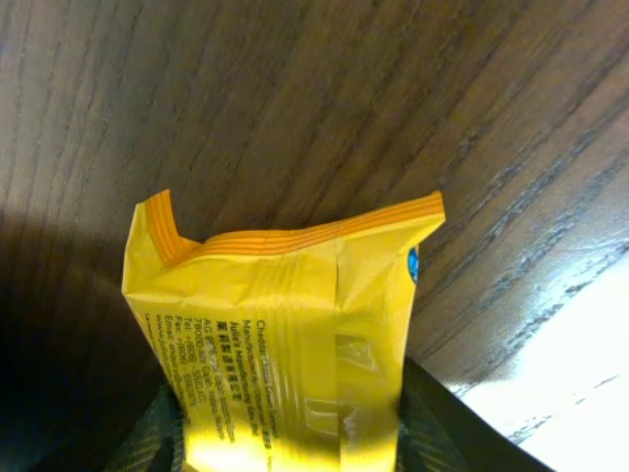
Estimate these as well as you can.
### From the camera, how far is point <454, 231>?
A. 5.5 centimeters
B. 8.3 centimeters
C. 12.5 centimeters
B

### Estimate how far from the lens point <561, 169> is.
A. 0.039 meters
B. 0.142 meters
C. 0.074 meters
C

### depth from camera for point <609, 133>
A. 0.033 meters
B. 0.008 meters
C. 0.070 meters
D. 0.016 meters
C

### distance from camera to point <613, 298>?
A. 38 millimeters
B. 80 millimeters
B

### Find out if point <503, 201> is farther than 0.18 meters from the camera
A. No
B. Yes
A

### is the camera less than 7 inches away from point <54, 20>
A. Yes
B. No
A

